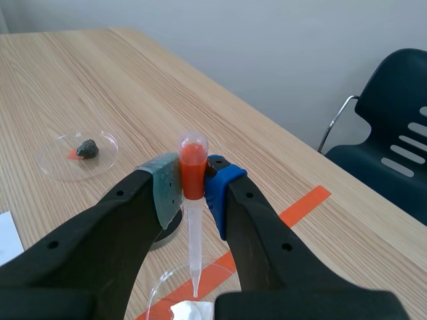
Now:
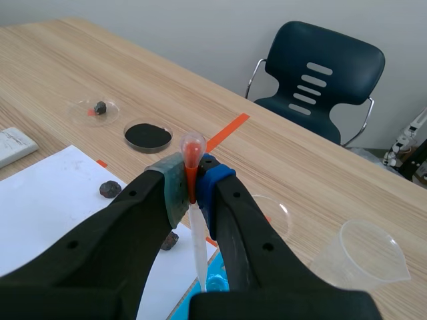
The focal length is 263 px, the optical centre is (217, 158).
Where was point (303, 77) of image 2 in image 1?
[411, 125]
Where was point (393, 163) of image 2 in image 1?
out of view
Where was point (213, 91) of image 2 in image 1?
[276, 140]
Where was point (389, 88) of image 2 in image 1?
out of view
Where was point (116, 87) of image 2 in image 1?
[132, 117]
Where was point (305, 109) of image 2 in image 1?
[407, 168]
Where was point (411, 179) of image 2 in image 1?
out of view
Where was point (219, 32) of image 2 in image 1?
[300, 57]
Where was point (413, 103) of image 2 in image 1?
out of view
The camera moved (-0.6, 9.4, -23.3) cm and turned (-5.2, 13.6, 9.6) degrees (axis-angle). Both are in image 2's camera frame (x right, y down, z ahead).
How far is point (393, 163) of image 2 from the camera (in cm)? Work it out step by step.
Same point in image 1: out of view, so can't triangulate
Depth ≈ 163.1 cm
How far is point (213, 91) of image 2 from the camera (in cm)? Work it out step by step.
Same point in image 1: (276, 140)
Lens distortion: small
Without the rotation = (276, 140) rotated by (5.2, -13.6, -9.6) degrees = (207, 112)
Disparity in y = 112 − 91 = 21 px
Pixels from centre = 112 − 158 = -46 px
Depth = (focal length × move down − pixels from centre × move ahead) ÷ disparity = (263 × 9.4 − (-46) × (-23.3)) ÷ 21 = (2472.2 − 1071.8) ÷ 21 = 1400.4 ÷ 21 = 66.7 cm
